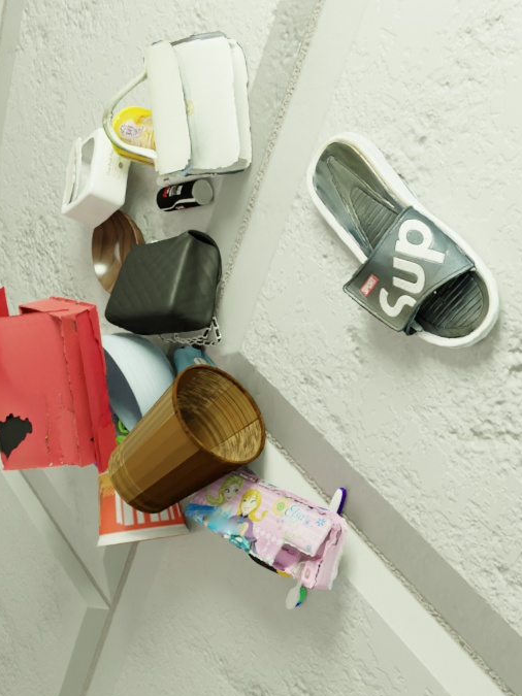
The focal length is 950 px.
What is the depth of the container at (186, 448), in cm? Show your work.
Edge pixels: (110, 479), (255, 400)
Physical size ≈ 20.0 cm
Size in the image = √((255 − 110)² + (479 − 400)²) = 165 px
Depth = focal length × physical size / size in the image = 950 × 20.0 / 165 = 115.2 cm
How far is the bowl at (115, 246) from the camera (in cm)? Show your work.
Edge pixels: (133, 220), (95, 275)
Physical size ≈ 9.2 cm
Size in the image = √((133 − 95)² + (275 − 220)²) = 67 px
Depth = focal length × physical size / size in the image = 950 × 9.2 / 67 = 130.4 cm
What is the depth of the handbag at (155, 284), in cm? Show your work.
Edge pixels: (109, 291), (218, 291)
Physical size ≈ 13.6 cm
Size in the image = 218 − 109 = 109 px
Depth = focal length × physical size / size in the image = 950 × 13.6 / 109 = 118.5 cm
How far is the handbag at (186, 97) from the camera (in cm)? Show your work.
Edge pixels: (178, 40), (178, 182)
Physical size ≈ 16.1 cm
Size in the image = 182 − 40 = 142 px
Depth = focal length × physical size / size in the image = 950 × 16.1 / 142 = 107.7 cm
